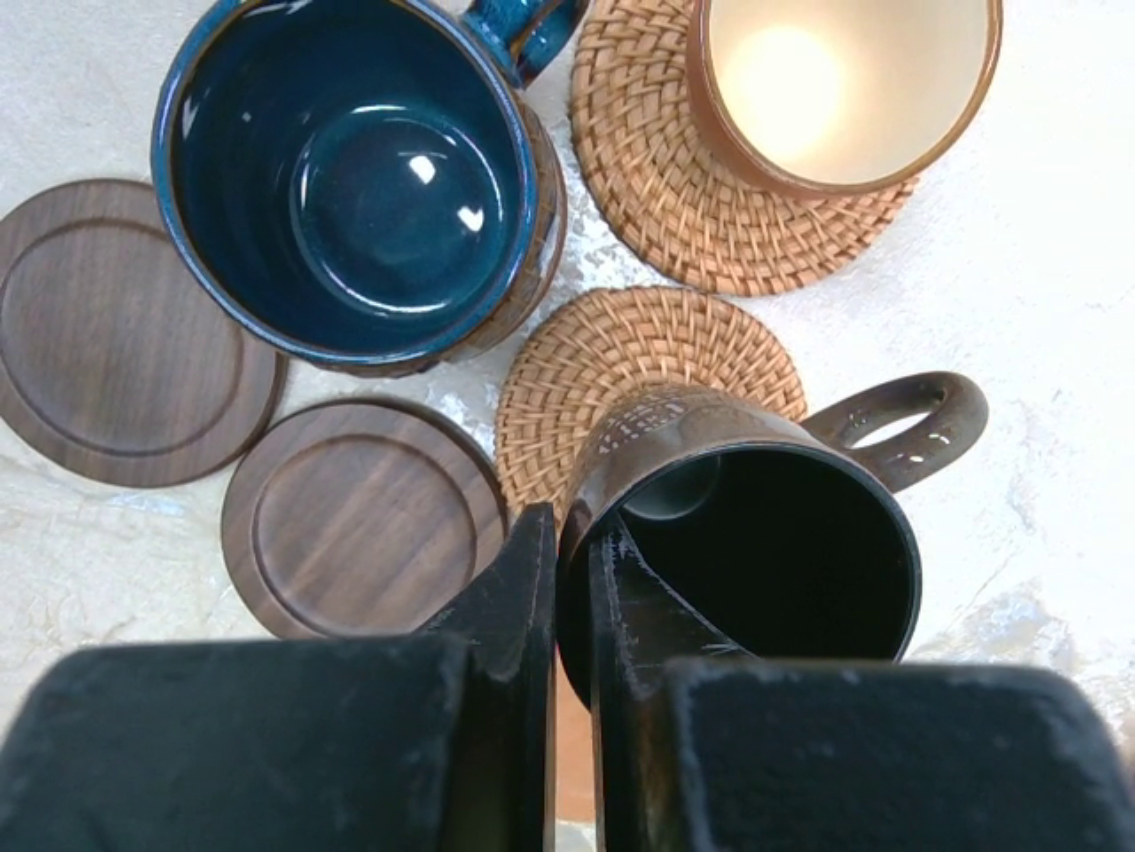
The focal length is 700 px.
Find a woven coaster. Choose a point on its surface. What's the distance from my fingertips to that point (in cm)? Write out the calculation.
Where the fingertips would meet: at (574, 521), depth: about 14.9 cm
Woven coaster: at (712, 231), depth: about 20.5 cm
Forward = object depth - fingertip depth = 20.5 - 14.9 = 5.6 cm
Right of the fingertips: about 4.0 cm
Down from the fingertips: about -7.8 cm
Distance = sqrt(forward^2 + right^2 + down^2) = sqrt(5.6^2 + 4.0^2 + (-7.8)^2) = 10.4 cm
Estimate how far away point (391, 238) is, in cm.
19.7
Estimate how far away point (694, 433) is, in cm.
12.3
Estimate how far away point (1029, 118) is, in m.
0.21
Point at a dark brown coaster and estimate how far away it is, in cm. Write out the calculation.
Pixel: (364, 510)
Opposite edges: (222, 530), (503, 505)
Size in pixels = sqrt((503 - 222)^2 + (530 - 505)^2) = 282 px
Physical size: about 8.7 cm
Depth = focal length * physical size / size in pixels = 700 * 8.7 / 282 = 21.6 cm
